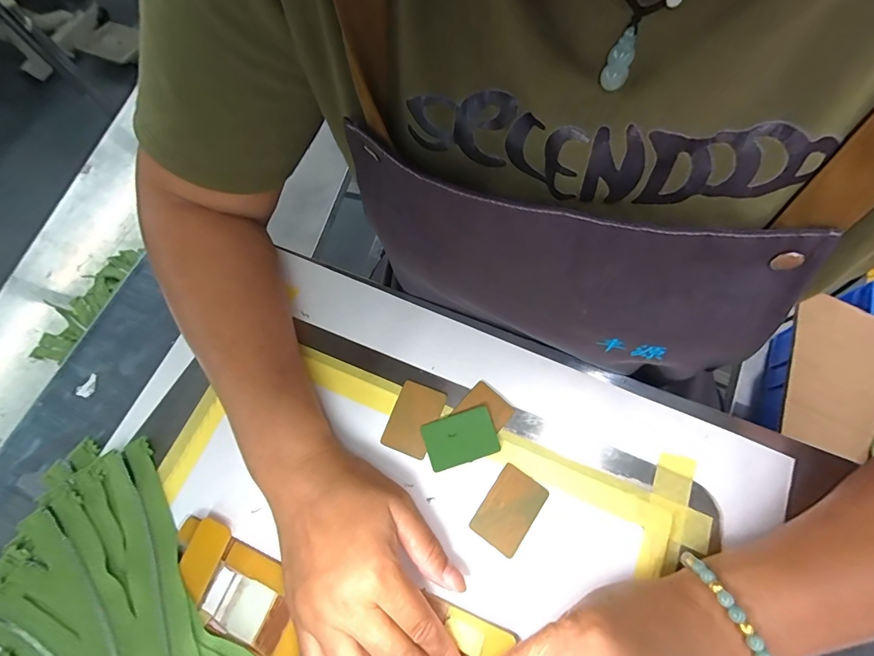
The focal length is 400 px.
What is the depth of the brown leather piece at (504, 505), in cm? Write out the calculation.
Opposite edges: (531, 477), (489, 544)
True span: about 5.4 cm
Apparent span = sqrt((531 - 489)^2 + (544 - 477)^2) = 79 px
Distance = focal length * true span / apparent span = 400 * 5.4 / 79 = 27.3 cm
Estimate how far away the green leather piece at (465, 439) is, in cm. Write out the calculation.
Opposite edges: (426, 450), (495, 428)
True span: about 5.3 cm
Apparent span = sqrt((495 - 426)^2 + (450 - 428)^2) = 72 px
Distance = focal length * true span / apparent span = 400 * 5.3 / 72 = 29.4 cm
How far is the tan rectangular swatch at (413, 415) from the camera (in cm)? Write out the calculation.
Opposite edges: (427, 386), (401, 452)
True span: about 5.3 cm
Apparent span = sqrt((427 - 401)^2 + (452 - 386)^2) = 71 px
Distance = focal length * true span / apparent span = 400 * 5.3 / 71 = 29.9 cm
